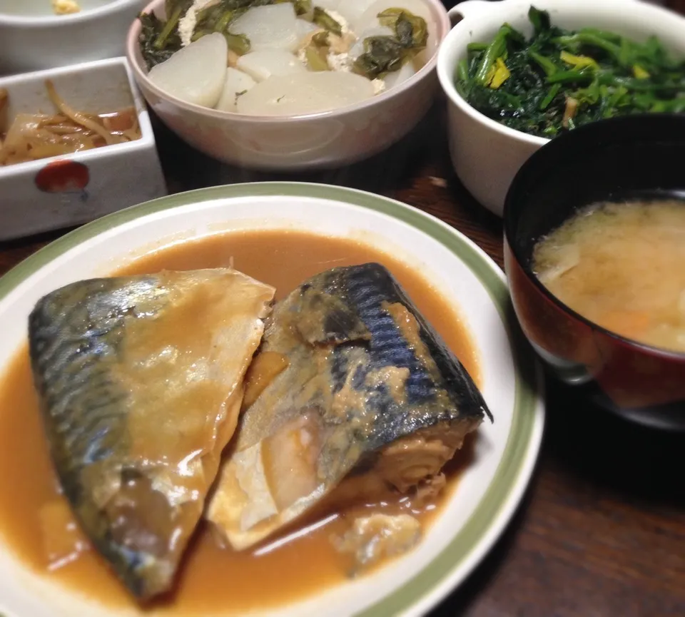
Of the simmered turnip slice at (x=305, y=93) and the simmered mackerel fillet at (x=143, y=403), nearest the camera position is the simmered mackerel fillet.
Pixel (x=149, y=212) sits deeper in the scene than pixel (x=647, y=280), by 2.6 inches.
The nearer to the camera, of pixel (x=9, y=240) and pixel (x=648, y=318), is pixel (x=648, y=318).
Pixel (x=149, y=212) and the simmered mackerel fillet at (x=143, y=403) sit about 4.2 inches from each other.
